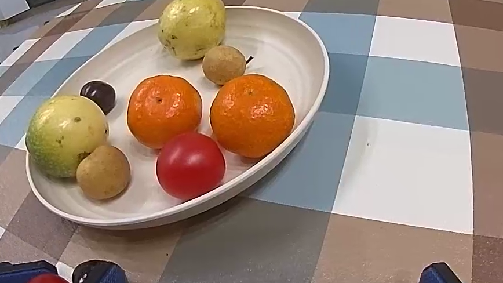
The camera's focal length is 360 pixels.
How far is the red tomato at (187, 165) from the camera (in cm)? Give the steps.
Physical span ~ 3.5 cm
Edge pixels: (158, 180), (220, 149)
Span in the image = sqrt((220 - 158)**2 + (180 - 149)**2) = 69 px
Depth = focal length * physical span / span in the image = 360 * 3.5 / 69 = 18.3 cm
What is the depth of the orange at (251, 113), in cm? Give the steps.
Physical span ~ 4.4 cm
Edge pixels: (221, 144), (280, 85)
Span in the image = sqrt((280 - 221)**2 + (144 - 85)**2) = 83 px
Depth = focal length * physical span / span in the image = 360 * 4.4 / 83 = 19.1 cm
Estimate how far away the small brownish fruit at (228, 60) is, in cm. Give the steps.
Physical span ~ 2.9 cm
Edge pixels: (204, 73), (242, 53)
Span in the image = sqrt((242 - 204)**2 + (73 - 53)**2) = 43 px
Depth = focal length * physical span / span in the image = 360 * 2.9 / 43 = 24.3 cm
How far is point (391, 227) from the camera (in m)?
0.160
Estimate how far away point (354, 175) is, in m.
0.183
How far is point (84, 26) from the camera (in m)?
0.424
